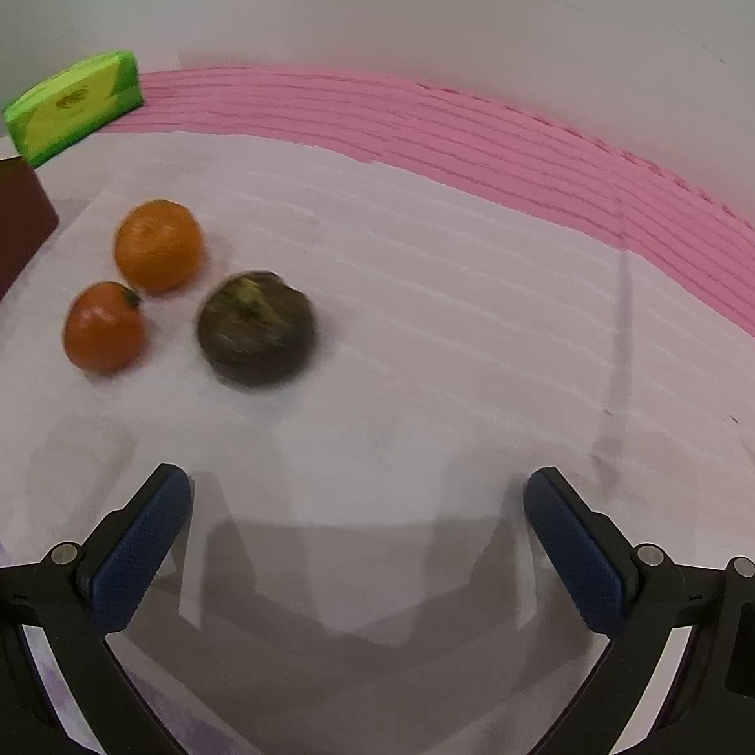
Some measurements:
camera-nearest of the pink mat at (550, 154) and the dark mangosteen at (257, 329)	the dark mangosteen
the dark mangosteen at (257, 329) grasp width	3.9 centimetres
camera range to the small red-orange fruit at (102, 326)	11.5 centimetres
